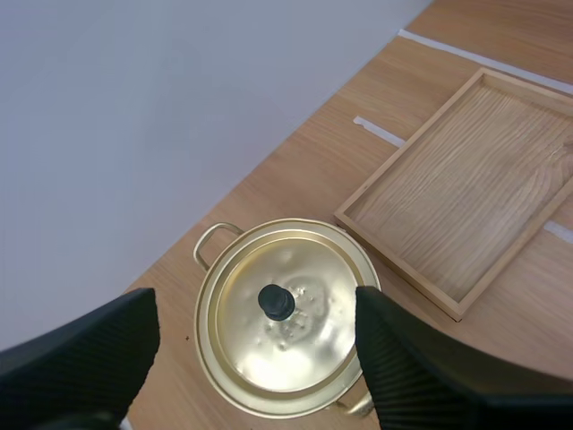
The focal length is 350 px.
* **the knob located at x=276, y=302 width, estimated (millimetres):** 34
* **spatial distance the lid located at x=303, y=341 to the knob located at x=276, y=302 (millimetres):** 41
